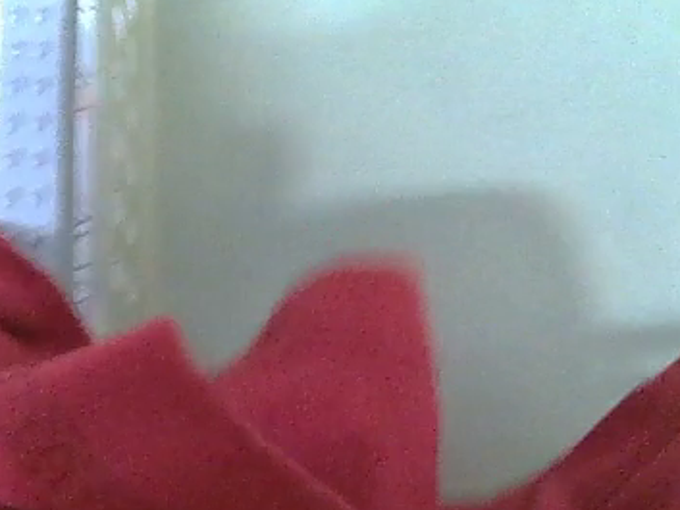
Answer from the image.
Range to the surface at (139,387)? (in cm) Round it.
8
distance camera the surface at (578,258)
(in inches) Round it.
8
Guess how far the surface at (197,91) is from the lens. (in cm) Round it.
21
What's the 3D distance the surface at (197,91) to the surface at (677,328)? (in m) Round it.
0.15
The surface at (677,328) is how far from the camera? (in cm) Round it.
21
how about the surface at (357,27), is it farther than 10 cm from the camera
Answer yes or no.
Yes.
